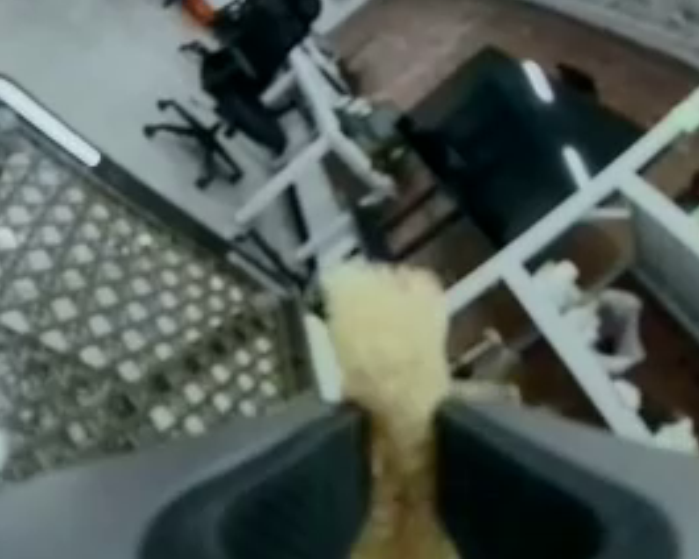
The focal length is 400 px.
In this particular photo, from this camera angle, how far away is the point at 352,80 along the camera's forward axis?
128.63 inches

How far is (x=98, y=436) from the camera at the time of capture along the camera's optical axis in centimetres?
33.3

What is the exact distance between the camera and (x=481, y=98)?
160.1 centimetres

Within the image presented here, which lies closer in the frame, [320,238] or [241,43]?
[241,43]

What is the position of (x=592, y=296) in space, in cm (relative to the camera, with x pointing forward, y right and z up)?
(104.8, 70.6, -7.1)

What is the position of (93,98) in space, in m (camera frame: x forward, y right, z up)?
(1.607, -1.237, 0.801)

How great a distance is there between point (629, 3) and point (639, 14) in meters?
0.164

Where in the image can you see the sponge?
(386,336)

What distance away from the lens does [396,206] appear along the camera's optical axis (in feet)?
7.180

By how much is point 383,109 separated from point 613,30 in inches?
60.46

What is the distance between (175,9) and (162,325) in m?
4.245

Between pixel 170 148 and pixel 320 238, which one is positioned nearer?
pixel 170 148

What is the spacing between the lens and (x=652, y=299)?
4.094 ft

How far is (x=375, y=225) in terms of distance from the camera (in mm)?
1772

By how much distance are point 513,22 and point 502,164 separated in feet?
6.135

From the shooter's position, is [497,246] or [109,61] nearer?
[497,246]

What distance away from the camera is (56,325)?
0.355 meters

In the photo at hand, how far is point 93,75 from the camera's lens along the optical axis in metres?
1.684
